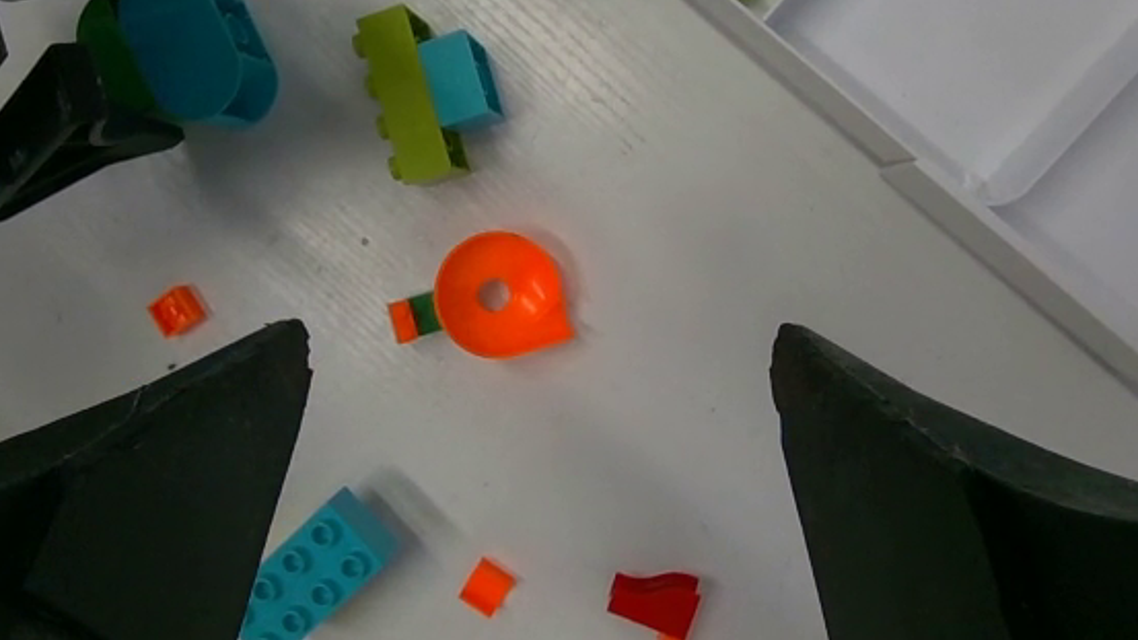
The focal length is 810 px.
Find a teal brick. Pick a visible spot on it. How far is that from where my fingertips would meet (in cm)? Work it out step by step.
Where the fingertips would meet: at (536, 341), depth ≈ 14.9 cm
Teal brick: at (313, 575), depth ≈ 29.8 cm
Ahead = object depth - fingertip depth = 29.8 - 14.9 = 14.9 cm
Right of the fingertips ≈ -8.8 cm
Down from the fingertips ≈ 10.6 cm
Distance = √(ahead² + right² + down²) = √(14.9² + (-8.8)² + 10.6²) = 20.3 cm
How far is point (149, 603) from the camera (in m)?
0.10
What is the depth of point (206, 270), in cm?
33.9
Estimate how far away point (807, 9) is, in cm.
30.3
